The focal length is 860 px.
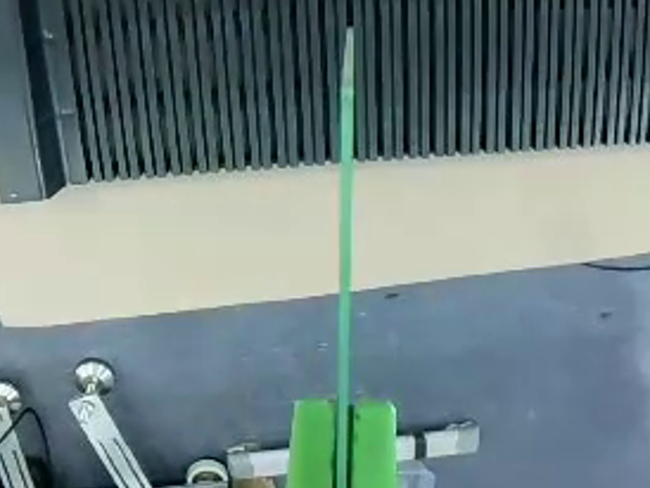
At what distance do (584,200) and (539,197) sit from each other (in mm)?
33

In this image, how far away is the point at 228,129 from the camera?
0.490 m

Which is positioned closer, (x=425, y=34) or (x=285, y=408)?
(x=425, y=34)

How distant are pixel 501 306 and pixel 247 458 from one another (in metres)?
0.601

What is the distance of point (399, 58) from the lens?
482 mm

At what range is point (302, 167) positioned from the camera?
0.523 m

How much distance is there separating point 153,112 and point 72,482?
144.3 cm

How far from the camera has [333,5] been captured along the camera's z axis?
0.466 m

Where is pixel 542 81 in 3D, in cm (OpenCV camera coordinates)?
(13.1, -9.8, 49.3)

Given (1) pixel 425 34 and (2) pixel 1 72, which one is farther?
(1) pixel 425 34

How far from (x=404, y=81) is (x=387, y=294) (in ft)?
3.686

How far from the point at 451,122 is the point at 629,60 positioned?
120 millimetres

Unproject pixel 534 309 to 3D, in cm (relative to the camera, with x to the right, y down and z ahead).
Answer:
(41.5, 13.0, 164.0)

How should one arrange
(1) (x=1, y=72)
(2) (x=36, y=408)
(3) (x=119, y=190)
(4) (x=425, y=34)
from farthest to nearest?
1. (2) (x=36, y=408)
2. (3) (x=119, y=190)
3. (4) (x=425, y=34)
4. (1) (x=1, y=72)

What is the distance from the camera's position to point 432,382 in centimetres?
169.0

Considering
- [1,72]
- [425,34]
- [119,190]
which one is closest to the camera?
[1,72]

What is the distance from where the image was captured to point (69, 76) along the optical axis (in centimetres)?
46.3

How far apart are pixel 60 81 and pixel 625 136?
1.141 feet

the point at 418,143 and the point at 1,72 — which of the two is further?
the point at 418,143

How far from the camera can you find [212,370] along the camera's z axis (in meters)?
1.633

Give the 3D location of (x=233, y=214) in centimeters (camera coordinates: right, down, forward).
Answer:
(-5.8, -1.9, 53.3)

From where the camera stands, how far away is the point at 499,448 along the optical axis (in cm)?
178.1

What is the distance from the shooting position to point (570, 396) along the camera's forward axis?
68.53 inches
